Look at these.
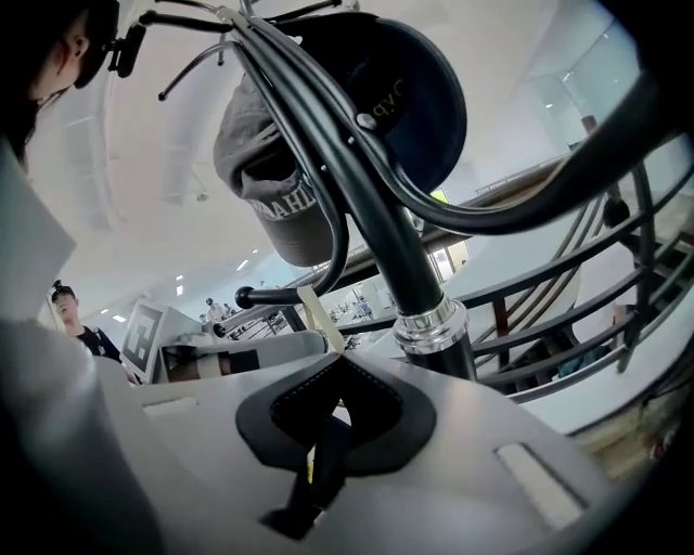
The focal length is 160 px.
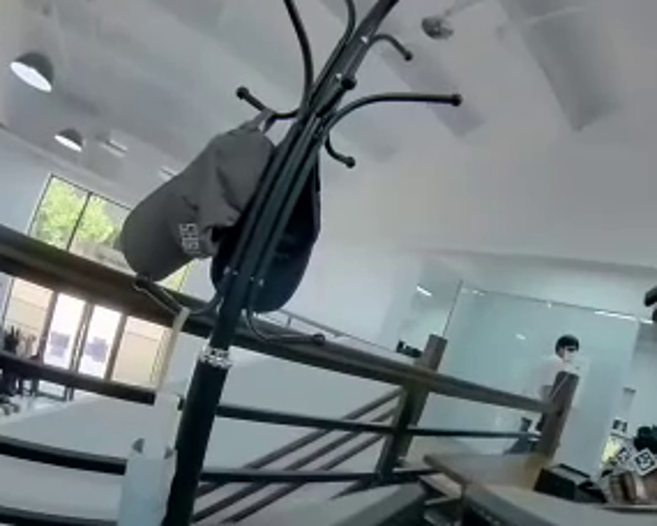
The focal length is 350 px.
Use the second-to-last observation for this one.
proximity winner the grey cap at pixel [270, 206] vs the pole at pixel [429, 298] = pole
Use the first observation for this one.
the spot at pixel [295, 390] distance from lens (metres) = 0.064
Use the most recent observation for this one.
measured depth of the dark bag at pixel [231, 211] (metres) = 0.516
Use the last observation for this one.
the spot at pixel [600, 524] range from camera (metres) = 0.050
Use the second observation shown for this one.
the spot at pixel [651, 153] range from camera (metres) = 1.964
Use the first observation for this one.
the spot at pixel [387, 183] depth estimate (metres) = 0.076
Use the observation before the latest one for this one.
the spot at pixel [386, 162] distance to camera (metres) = 0.072
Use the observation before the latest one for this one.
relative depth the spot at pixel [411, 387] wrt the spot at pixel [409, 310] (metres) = -0.034
